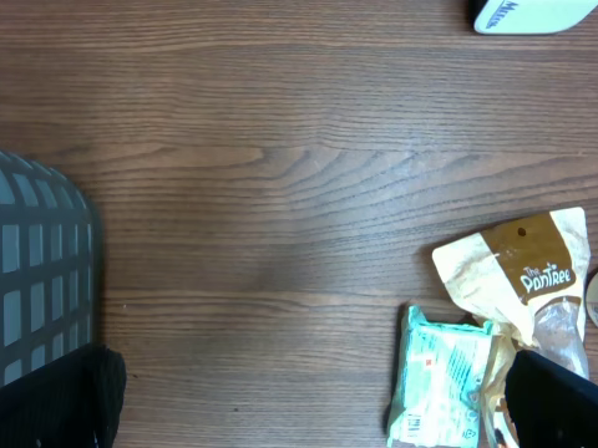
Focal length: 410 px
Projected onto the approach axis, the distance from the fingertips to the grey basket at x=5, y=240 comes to 10.3 cm.
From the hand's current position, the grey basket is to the left.
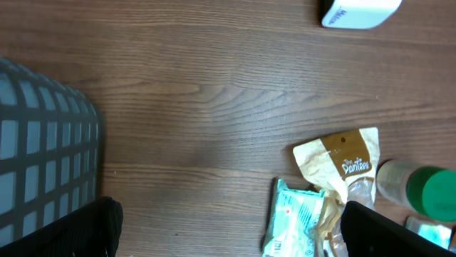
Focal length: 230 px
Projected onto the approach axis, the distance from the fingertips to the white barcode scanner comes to 27.8 cm.
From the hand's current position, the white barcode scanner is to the right.
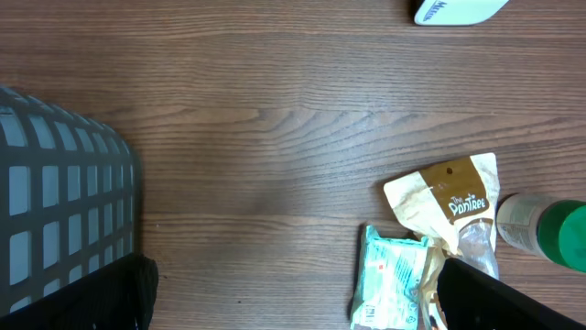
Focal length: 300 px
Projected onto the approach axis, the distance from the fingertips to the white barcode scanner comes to 28.9 cm.
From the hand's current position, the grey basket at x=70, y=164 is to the left.
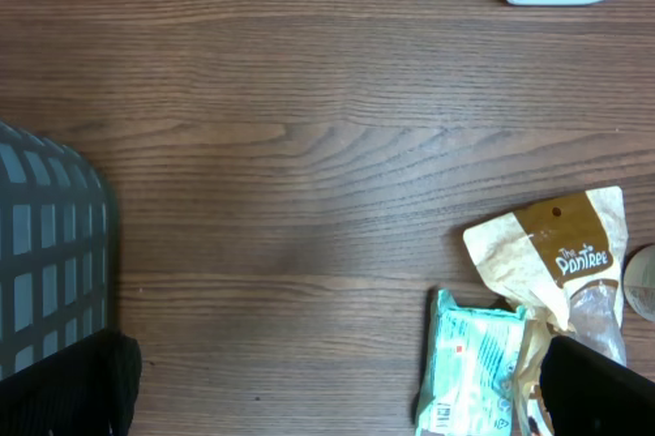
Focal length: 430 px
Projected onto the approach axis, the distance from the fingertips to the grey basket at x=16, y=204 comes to 10.6 cm.
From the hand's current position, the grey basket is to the left.
